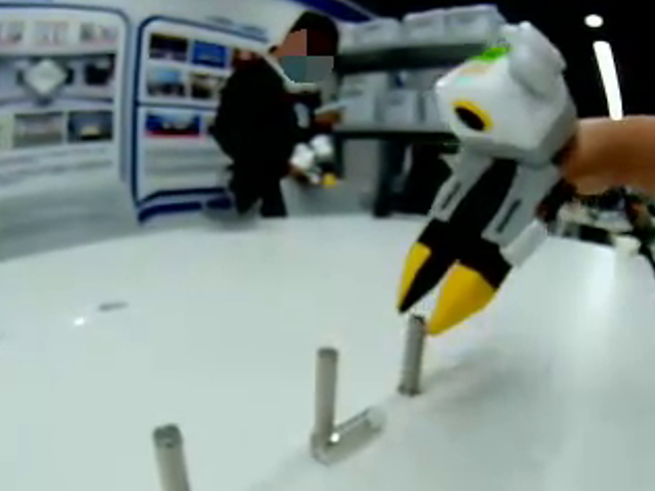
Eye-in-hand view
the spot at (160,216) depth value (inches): 92.4
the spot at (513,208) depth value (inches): 10.2
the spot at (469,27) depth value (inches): 86.7
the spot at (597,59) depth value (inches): 146.1
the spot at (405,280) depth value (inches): 11.5
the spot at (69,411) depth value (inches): 9.8
